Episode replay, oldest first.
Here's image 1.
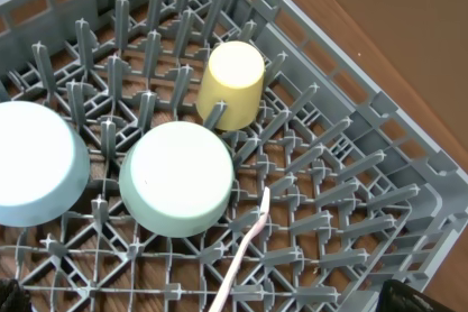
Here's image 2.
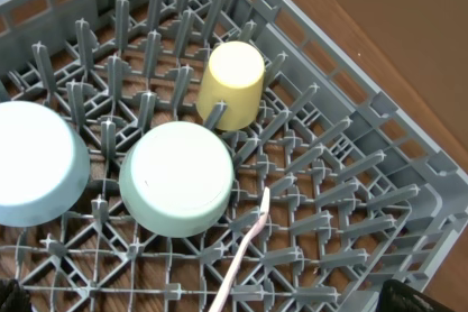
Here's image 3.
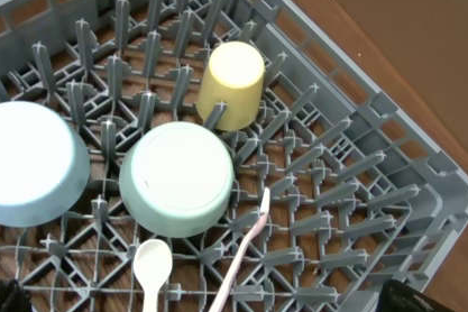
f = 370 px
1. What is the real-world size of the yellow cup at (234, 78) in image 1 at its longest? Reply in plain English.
10.3 cm or so.
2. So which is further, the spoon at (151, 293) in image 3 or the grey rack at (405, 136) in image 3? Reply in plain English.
The grey rack lies farther out.
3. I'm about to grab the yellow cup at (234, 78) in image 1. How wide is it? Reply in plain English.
Looks like 6.6 cm.
